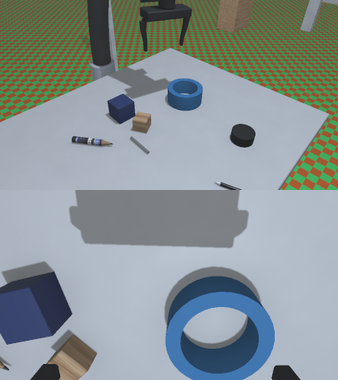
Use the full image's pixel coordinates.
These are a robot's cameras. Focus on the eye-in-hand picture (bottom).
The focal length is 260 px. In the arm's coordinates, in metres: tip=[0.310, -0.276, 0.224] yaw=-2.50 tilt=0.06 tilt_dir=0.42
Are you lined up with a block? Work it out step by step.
Block: pixel (28, 307)
Going straight down, the gripper lands at: (175, 275)
Error right in the picture ≈ -0.138 m
Error up in the picture ≈ -0.019 m
Picture right, in the arm's axes = (cos(yaw), sin(yaw)) = (cos(-2.50), sin(-2.50)) = (-0.801, -0.598)
Picture up, in the arm's axes = (-sin(yaw), cos(yaw)) = (0.598, -0.801)
Move = error right × picture right + error up × picture up = -0.138 × (-0.801, -0.598) + (-0.019) × (0.598, -0.801) = (0.099, 0.098) m
New position = tip + move = (0.310, -0.276) + (0.099, 0.098) = (0.409, -0.178) m
Distance to move = √(0.099² + 0.098²) = 0.139 m
Lined up (within 0.02 m)? 0.139 ≥ 0.02, so no
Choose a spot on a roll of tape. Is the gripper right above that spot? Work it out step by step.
Roll of tape: pixel (227, 357)
Going straight down, the gripper lands at: (175, 275)
Error right in the picture ≈ 0.061 m
Error up in the picture ≈ -0.087 m
Picture right, in the arm's axes = (cos(yaw), sin(yaw)) = (cos(-2.50), sin(-2.50)) = (-0.801, -0.598)
Picture up, in the arm's axes = (-sin(yaw), cos(yaw)) = (0.598, -0.801)
Move = error right × picture right + error up × picture up = 0.061 × (-0.801, -0.598) + (-0.087) × (0.598, -0.801) = (-0.101, 0.033) m
New position = tip + move = (0.310, -0.276) + (-0.101, 0.033) = (0.209, -0.243) m
Distance to move = √((-0.101)² + 0.033²) = 0.106 m
Lined up (within 0.02 m)? 0.106 ≥ 0.02, so no
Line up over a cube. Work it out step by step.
Cube: pixel (73, 360)
Going straight down, the gripper lands at: (175, 275)
Error right in the picture ≈ -0.111 m
Error up in the picture ≈ -0.089 m
Picture right, in the arm's axes = (cos(yaw), sin(yaw)) = (cos(-2.50), sin(-2.50)) = (-0.801, -0.598)
Picture up, in the arm's axes = (-sin(yaw), cos(yaw)) = (0.598, -0.801)
Move = error right × picture right + error up × picture up = -0.111 × (-0.801, -0.598) + (-0.089) × (0.598, -0.801) = (0.036, 0.138) m
New position = tip + move = (0.310, -0.276) + (0.036, 0.138) = (0.346, -0.138) m
Distance to move = √(0.036² + 0.138²) = 0.143 m
Lined up before the move (within 0.02 m)? 0.143 ≥ 0.02, so no
